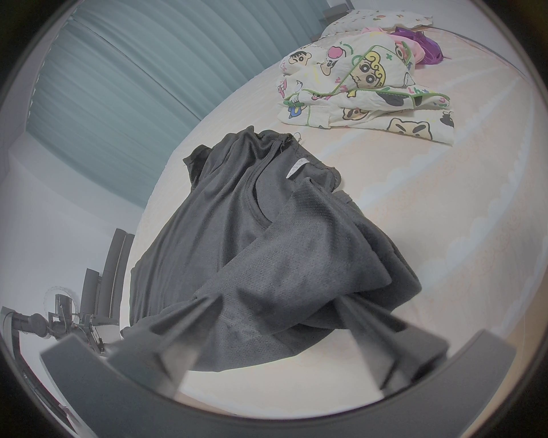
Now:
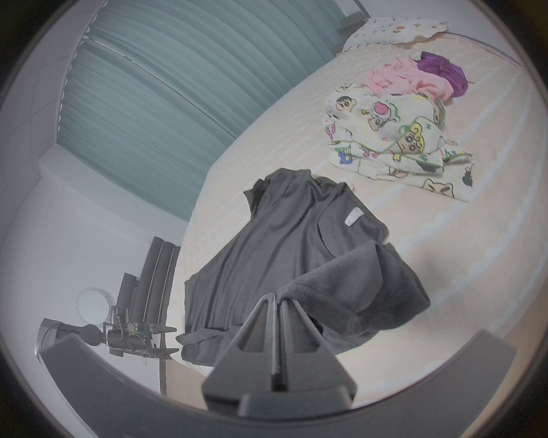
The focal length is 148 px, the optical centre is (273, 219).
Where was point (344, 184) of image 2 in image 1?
[288, 134]
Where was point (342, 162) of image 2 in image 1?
[291, 116]
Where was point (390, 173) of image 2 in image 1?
[346, 115]
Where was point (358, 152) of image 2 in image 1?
[307, 97]
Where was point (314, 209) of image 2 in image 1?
[252, 167]
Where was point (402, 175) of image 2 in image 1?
[361, 116]
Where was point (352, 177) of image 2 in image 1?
[301, 131]
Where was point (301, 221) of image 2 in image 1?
[236, 182]
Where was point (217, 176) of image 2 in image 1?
[176, 157]
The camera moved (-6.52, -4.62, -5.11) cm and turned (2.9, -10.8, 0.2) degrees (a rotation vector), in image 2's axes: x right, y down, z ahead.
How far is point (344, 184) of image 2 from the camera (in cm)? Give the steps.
In image 1: (288, 134)
Lens distortion: too large to triangulate
Depth ≈ 23.7 cm
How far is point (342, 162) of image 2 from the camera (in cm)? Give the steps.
In image 1: (291, 116)
Lens distortion: too large to triangulate
Depth ≈ 25.9 cm
